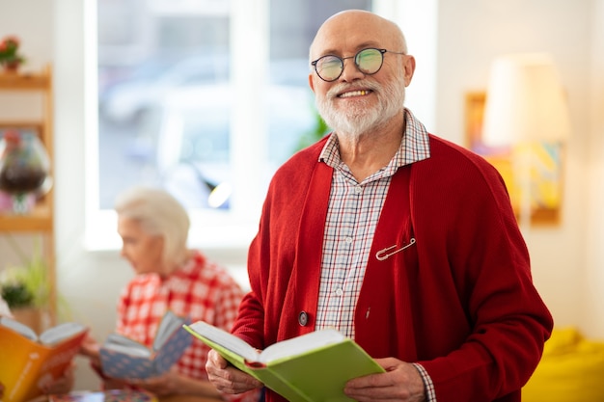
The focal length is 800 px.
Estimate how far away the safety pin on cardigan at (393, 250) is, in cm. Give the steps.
Endpoints: (375, 258), (415, 240)
Physical span ~ 8.3 cm
Span in pixels = sqrt((415 - 375)**2 + (258 - 240)**2) = 44 px
Distance = focal length * physical span / span in pixels = 800 * 8.3 / 44 = 150.9 cm
